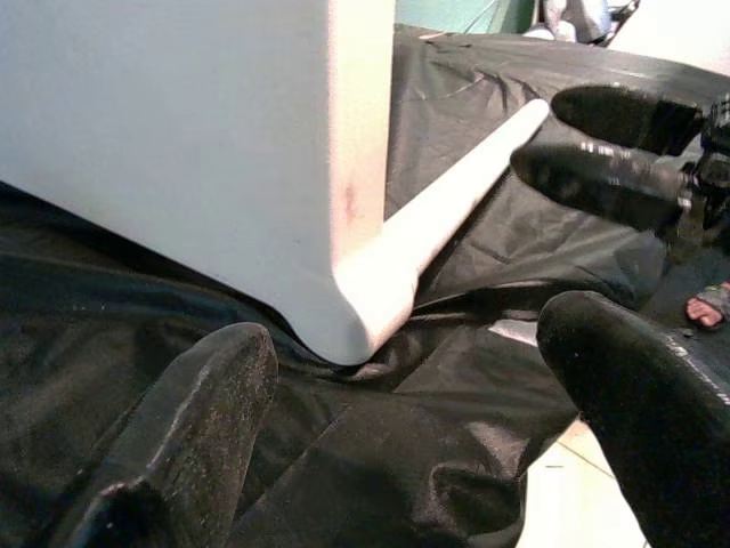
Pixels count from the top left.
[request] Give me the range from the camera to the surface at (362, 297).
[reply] Roughly 196mm.
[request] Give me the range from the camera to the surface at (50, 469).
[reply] Roughly 169mm.
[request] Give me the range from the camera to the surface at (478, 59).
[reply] Roughly 597mm.
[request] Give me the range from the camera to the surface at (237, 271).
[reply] Roughly 210mm.
